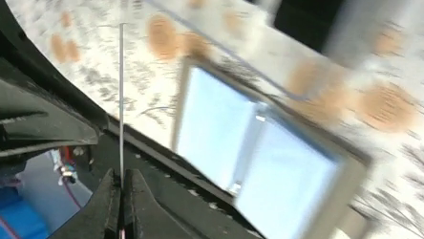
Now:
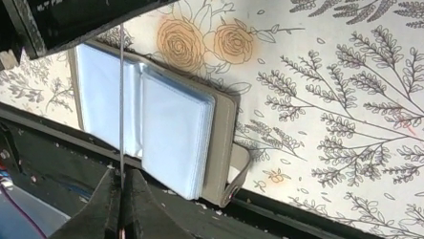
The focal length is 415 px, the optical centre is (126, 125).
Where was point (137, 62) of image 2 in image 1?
[257, 100]
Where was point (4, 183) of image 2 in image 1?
[65, 173]
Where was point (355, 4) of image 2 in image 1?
out of view
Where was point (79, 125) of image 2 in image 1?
[170, 144]
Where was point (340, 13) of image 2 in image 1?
out of view
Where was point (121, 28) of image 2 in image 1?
[249, 62]
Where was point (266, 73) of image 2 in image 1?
[416, 148]
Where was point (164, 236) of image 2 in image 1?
on the gripper
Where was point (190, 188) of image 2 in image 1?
out of view
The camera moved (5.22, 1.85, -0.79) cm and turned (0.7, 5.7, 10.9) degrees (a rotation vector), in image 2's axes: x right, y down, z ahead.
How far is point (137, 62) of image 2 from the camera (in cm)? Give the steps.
Match in image 1: (257, 100)
Lens distortion: small
With the camera's turn undone = (257, 100) rotated by (-0.7, -5.7, -10.9) degrees = (207, 86)
Shift in x = 207 - 137 = 70 px
Pixels from centre = 207 - 126 = 81 px
Depth = (focal length * move right - pixels from centre * move ahead) / shift = (415 * 5.22 - 81 * (-0.79)) / 70 = (2166.3 - (-63.99)) / 70 = 2230.29 / 70 = 31.9 cm
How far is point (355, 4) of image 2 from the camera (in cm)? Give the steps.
Match in image 1: out of view, so can't triangulate
Depth: about 19.6 cm
